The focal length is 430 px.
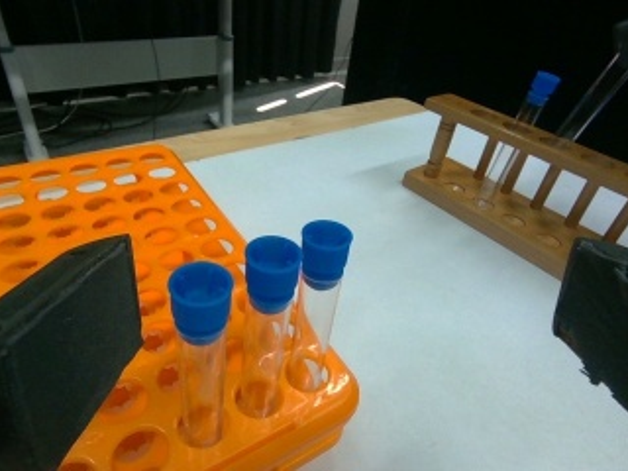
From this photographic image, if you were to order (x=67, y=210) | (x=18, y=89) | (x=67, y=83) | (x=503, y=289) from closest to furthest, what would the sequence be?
(x=67, y=210) → (x=503, y=289) → (x=18, y=89) → (x=67, y=83)

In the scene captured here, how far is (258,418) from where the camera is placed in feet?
0.513

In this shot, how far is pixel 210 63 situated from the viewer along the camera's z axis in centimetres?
172.1

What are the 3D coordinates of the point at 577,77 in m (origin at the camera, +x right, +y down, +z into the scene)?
(0.577, -0.346, 0.935)

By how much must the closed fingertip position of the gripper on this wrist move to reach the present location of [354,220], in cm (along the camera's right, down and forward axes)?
(2.6, -2.0, 24.1)

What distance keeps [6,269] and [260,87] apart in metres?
2.350

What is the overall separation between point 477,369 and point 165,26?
6.867ft

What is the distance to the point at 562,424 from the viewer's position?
22.5 cm

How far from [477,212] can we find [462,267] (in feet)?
0.210

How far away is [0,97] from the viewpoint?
177.0cm

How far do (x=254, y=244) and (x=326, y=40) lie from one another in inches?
104.70

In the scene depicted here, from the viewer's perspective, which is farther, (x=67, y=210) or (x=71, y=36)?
(x=71, y=36)

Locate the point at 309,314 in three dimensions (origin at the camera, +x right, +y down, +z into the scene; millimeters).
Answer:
(-2, 28, 151)

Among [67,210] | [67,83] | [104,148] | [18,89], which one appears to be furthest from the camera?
[104,148]

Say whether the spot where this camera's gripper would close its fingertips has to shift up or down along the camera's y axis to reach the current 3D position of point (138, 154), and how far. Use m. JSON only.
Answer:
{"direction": "up", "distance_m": 0.066}

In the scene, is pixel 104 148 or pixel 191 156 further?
pixel 104 148

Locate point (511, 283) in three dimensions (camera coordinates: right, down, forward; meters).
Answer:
(0.144, 0.035, 0.314)

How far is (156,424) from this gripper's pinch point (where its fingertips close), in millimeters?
94

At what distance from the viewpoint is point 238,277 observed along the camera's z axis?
0.712ft

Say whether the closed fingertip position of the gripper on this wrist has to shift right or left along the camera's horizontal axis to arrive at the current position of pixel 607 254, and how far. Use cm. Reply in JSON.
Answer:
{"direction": "right", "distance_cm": 4.4}

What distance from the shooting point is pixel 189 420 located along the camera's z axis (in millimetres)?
141

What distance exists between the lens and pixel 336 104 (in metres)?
2.308

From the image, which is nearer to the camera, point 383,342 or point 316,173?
point 383,342

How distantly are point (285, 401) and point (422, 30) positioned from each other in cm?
131.6

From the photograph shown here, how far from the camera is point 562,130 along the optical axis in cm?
31.2

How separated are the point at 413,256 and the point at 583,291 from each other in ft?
0.816

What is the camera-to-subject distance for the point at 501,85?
109.6 centimetres
